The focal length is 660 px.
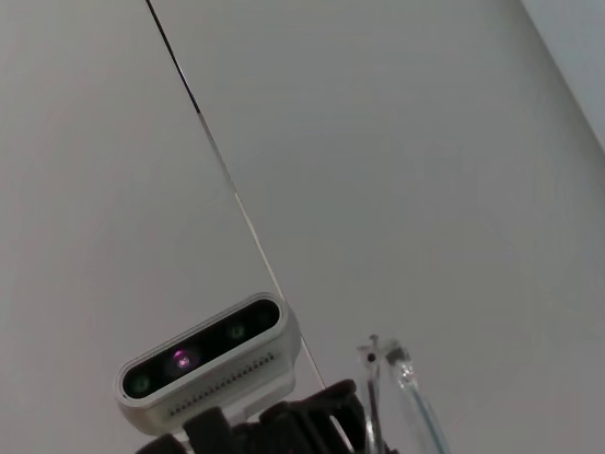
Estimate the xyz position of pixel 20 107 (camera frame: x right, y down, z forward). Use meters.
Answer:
(-0.270, -0.114, 0.645)

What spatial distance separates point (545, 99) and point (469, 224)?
149 mm

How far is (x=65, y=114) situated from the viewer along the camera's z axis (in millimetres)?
646

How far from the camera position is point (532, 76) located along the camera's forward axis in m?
0.668

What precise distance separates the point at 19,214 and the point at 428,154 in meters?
0.398

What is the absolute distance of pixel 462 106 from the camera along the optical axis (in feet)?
2.173

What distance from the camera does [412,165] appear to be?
654 mm

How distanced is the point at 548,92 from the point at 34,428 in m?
0.591

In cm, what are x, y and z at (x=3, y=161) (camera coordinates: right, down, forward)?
(-28.4, -6.2, 64.1)

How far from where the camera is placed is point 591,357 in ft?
2.151

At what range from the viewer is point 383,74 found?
26.00 inches

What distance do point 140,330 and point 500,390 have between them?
350mm

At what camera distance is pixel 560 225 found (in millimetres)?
658

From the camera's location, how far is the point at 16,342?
624 mm

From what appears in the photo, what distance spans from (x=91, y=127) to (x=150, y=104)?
0.061 meters

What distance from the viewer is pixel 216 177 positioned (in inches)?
25.36

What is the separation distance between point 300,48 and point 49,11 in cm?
24.6

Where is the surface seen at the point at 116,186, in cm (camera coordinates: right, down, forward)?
(-17.8, -3.9, 64.0)
